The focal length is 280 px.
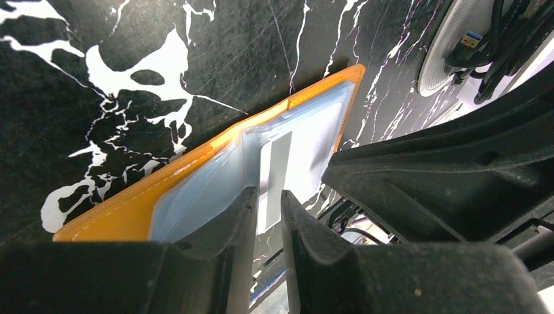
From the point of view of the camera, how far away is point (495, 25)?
222 mm

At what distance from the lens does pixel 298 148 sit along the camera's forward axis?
0.494 ft

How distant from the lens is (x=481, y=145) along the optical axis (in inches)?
4.69

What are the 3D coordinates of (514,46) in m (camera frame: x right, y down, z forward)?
(0.173, -0.080, 0.199)

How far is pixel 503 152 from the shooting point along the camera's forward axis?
109 mm

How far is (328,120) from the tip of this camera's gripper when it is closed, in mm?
53

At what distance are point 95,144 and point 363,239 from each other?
0.43 metres

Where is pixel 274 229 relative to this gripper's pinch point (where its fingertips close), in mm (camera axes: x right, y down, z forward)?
(5, 41, 91)

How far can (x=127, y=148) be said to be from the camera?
0.297 feet

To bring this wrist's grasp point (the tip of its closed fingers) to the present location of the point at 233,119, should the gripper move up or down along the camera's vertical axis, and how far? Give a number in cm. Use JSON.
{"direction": "up", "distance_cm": 3.4}

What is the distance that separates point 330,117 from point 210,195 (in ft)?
0.26

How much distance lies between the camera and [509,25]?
214 millimetres

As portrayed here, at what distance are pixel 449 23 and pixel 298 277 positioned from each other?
24.3 cm

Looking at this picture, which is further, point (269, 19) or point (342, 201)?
point (342, 201)

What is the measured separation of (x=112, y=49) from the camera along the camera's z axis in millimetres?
69

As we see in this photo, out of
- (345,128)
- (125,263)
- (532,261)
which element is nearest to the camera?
(125,263)

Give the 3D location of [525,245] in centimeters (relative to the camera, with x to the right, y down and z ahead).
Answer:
(10.6, 3.6, 11.6)

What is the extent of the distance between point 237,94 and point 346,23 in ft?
0.21

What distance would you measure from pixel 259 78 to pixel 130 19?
0.05 metres

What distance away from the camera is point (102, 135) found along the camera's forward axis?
82 mm

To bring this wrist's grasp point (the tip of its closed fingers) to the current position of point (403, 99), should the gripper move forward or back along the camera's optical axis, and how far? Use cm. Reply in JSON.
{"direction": "forward", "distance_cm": 12.2}

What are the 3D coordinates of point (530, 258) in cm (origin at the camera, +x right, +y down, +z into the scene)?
(11.0, 4.2, 11.8)

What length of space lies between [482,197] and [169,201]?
0.445 ft

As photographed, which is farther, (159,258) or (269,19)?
(269,19)

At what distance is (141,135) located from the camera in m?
0.09

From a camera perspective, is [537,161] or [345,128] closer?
[537,161]

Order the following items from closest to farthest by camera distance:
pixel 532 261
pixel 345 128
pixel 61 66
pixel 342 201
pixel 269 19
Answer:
pixel 61 66
pixel 269 19
pixel 532 261
pixel 345 128
pixel 342 201
